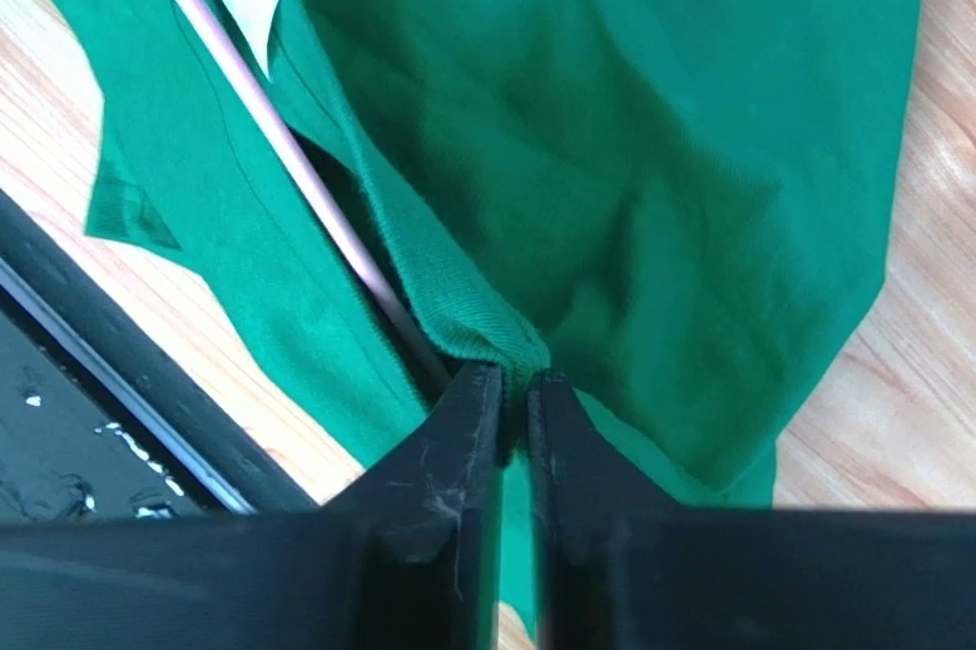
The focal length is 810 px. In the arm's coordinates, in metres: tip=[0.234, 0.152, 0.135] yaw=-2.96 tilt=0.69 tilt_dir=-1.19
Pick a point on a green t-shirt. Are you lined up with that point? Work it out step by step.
Green t-shirt: at (598, 25)
Going straight down, the gripper lands at: (581, 274)
Gap right in the picture ≈ 0.005 m
Gap up in the picture ≈ 0.074 m
Picture right, in the arm's axes = (cos(yaw), sin(yaw)) = (cos(-2.96), sin(-2.96)) = (-0.984, -0.181)
Picture up, in the arm's axes = (-sin(yaw), cos(yaw)) = (0.181, -0.984)
Move = gap right × picture right + gap up × picture up = 0.005 × (-0.984, -0.181) + 0.074 × (0.181, -0.984) = (0.008, -0.074) m
New position = tip + move = (0.234, 0.152) + (0.008, -0.074) = (0.242, 0.078) m
Distance to move = √(0.008² + (-0.074)²) = 0.074 m
Lined up (within 0.02 m)? 0.074 ≥ 0.02, so no
